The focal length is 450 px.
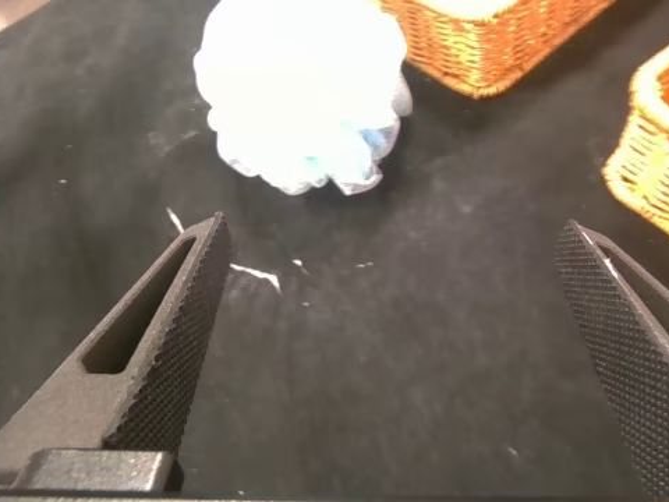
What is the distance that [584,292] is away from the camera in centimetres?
11.0

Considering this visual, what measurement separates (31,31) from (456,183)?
0.582 meters

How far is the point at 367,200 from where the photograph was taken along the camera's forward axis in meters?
0.308

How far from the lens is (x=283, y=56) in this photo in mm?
256

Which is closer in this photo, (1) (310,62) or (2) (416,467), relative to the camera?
(2) (416,467)

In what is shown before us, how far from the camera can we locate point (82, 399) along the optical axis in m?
0.076

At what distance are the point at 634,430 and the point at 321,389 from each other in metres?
0.181

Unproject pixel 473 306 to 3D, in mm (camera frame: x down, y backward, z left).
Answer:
(31, -248, -78)

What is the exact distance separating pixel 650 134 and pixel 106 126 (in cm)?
43.4

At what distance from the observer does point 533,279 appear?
0.245m

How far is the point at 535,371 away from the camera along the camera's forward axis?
222 millimetres

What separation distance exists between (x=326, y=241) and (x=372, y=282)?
0.045 metres

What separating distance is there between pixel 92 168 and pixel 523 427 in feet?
1.293

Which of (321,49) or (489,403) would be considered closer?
(489,403)

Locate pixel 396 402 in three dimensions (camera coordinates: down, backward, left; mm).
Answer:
(79, -235, -33)

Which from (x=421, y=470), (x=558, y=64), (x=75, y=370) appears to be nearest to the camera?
(x=75, y=370)

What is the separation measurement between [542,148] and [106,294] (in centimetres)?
31.6

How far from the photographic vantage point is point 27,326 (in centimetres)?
33.6

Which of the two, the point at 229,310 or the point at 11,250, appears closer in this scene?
the point at 229,310

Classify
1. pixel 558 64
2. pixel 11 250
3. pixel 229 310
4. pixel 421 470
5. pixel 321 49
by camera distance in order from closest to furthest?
pixel 421 470 → pixel 321 49 → pixel 229 310 → pixel 558 64 → pixel 11 250

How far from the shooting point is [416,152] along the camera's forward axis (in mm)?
316

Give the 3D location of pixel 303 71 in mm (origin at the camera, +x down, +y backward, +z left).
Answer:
(-101, -257, 17)

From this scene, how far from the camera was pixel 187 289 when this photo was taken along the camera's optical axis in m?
0.101
